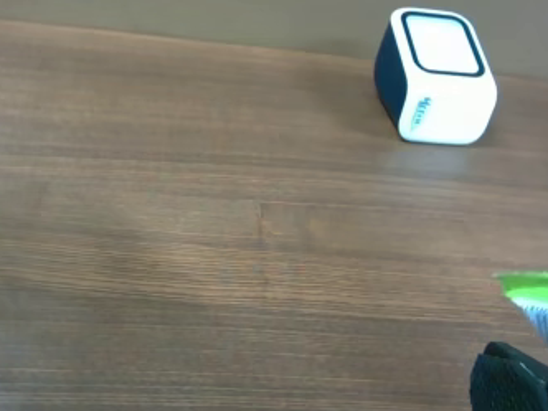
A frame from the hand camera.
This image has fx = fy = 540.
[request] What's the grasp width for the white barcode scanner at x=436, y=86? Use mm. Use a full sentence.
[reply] The width across the white barcode scanner at x=436, y=86 works out to 107 millimeters.
